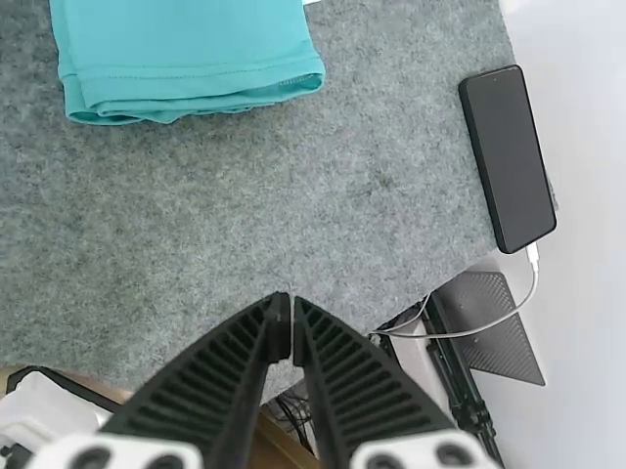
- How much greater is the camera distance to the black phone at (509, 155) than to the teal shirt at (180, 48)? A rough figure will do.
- 17 cm
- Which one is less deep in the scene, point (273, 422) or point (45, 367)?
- point (45, 367)
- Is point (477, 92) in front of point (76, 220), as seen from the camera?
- no
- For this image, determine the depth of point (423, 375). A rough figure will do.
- 116 cm
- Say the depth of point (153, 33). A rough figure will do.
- 23 cm
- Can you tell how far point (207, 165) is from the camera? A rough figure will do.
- 28 cm
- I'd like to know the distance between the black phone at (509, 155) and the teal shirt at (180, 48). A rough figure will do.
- 31 cm
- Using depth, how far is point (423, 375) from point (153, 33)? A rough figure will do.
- 110 cm
